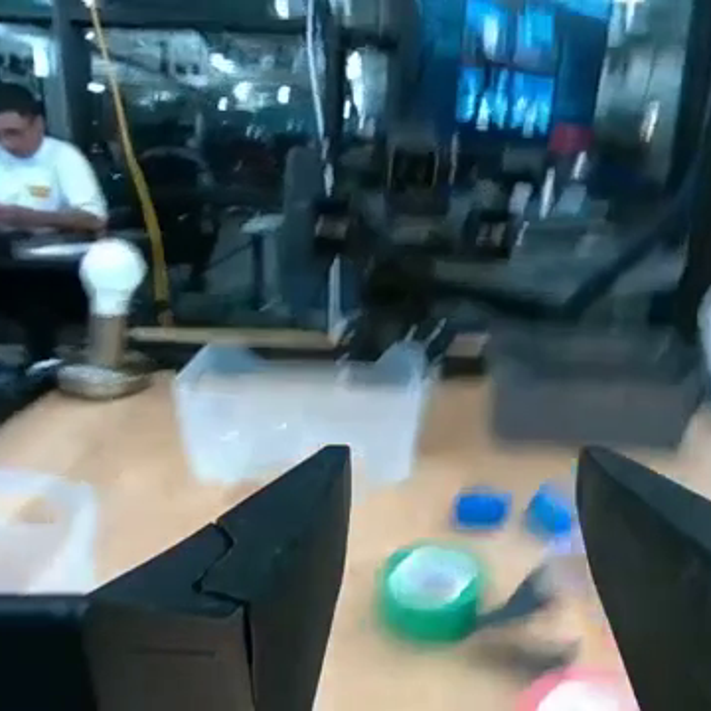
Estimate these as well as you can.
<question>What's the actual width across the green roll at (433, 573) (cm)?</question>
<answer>Probably around 5.6 centimetres.</answer>
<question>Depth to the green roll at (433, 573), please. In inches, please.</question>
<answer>14.6 inches.</answer>
